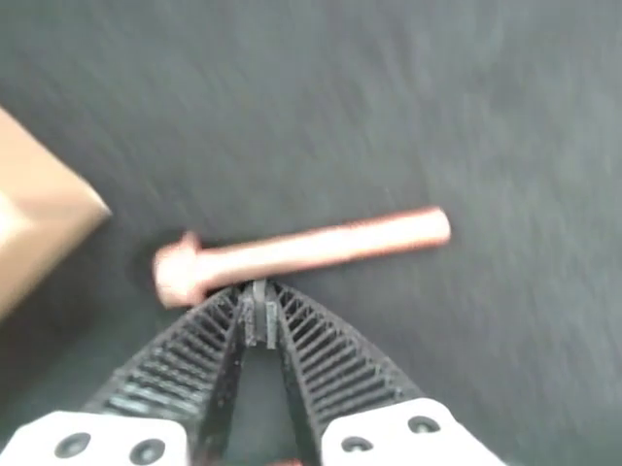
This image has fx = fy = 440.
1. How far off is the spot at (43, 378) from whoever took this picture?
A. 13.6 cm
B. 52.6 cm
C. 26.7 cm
A.
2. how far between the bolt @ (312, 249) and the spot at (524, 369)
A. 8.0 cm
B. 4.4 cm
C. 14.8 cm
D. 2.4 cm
A.
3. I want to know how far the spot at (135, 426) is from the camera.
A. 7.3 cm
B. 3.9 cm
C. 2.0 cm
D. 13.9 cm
A.
